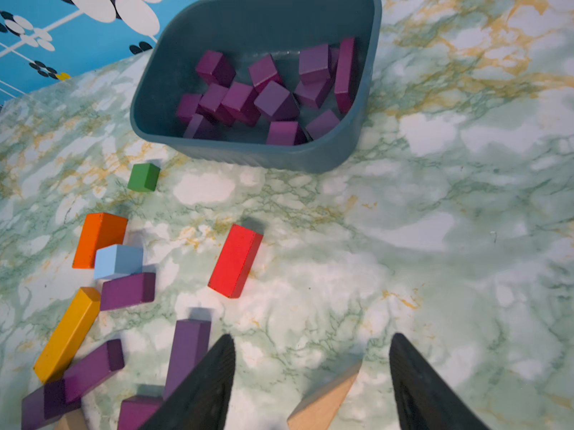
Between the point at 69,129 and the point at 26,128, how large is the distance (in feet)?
0.418

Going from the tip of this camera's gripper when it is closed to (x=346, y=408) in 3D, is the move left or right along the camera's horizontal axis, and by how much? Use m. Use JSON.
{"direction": "right", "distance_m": 0.037}

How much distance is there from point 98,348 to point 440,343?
0.315 meters

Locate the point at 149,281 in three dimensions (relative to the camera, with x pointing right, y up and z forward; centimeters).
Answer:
(-14.3, -6.5, 26.7)

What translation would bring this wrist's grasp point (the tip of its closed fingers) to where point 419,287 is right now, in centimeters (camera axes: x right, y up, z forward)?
(9.6, -0.4, 8.5)

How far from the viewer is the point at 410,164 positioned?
207 millimetres

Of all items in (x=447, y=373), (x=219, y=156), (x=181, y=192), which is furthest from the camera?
(x=181, y=192)

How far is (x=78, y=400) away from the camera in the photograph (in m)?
0.265

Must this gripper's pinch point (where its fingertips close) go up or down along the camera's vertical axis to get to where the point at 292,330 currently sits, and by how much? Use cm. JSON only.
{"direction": "down", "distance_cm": 4.3}

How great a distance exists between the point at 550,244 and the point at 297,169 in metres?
0.200

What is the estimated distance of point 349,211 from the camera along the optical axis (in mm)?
216

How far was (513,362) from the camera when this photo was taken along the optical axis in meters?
0.151

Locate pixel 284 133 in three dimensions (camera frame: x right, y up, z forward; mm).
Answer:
(-1, 72, 227)

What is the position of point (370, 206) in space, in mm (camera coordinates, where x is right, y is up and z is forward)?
(76, 8, 211)

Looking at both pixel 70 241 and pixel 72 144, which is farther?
pixel 72 144

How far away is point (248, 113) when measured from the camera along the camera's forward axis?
26.1cm

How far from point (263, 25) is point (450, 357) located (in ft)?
1.112

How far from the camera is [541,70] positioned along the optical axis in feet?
0.619

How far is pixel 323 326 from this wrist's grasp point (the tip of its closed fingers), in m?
0.113

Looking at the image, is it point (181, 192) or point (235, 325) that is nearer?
point (235, 325)

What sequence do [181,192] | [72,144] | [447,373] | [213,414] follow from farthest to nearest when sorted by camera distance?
1. [72,144]
2. [181,192]
3. [447,373]
4. [213,414]

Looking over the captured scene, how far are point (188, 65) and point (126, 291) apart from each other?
0.836 feet

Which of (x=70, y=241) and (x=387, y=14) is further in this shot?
(x=70, y=241)

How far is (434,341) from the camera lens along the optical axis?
0.170 meters

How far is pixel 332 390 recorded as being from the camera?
0.160 m

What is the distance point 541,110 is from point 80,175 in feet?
1.780

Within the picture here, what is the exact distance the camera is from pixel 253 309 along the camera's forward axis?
225 mm
